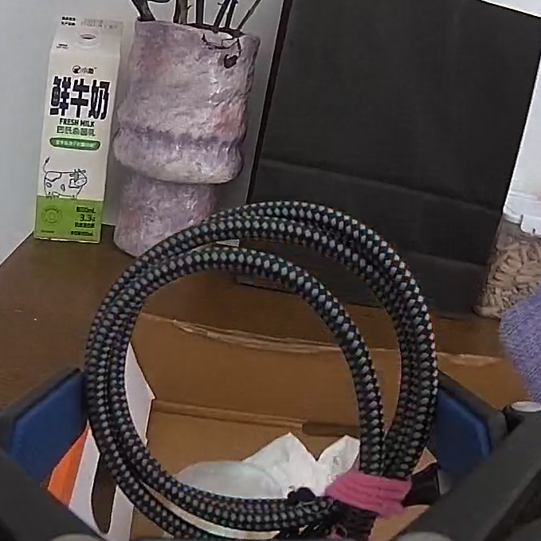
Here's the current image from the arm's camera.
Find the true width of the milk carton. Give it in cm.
6.9
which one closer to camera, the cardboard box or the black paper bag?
cardboard box
